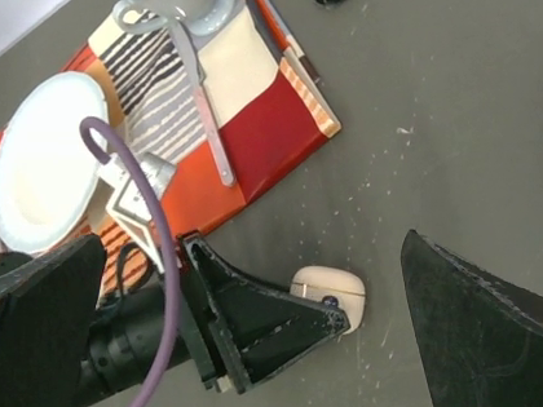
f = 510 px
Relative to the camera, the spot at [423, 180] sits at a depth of 370 mm.
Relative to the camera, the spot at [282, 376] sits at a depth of 397 mm.
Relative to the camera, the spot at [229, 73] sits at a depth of 488 mm.
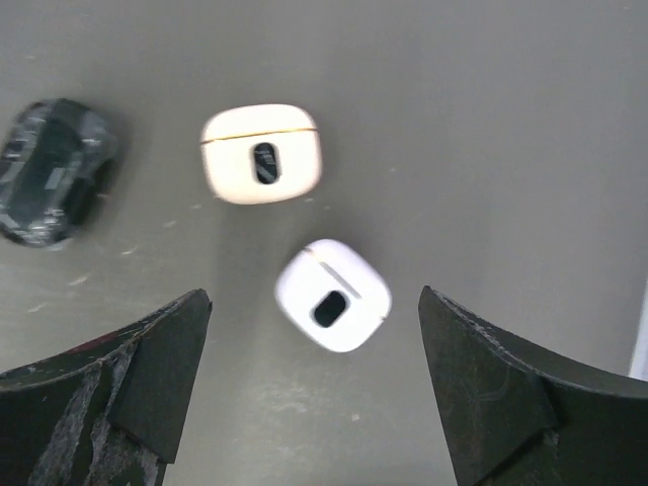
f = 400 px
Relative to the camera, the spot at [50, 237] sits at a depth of 168 mm.
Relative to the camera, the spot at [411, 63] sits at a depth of 215 mm.
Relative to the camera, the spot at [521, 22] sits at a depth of 227 mm.
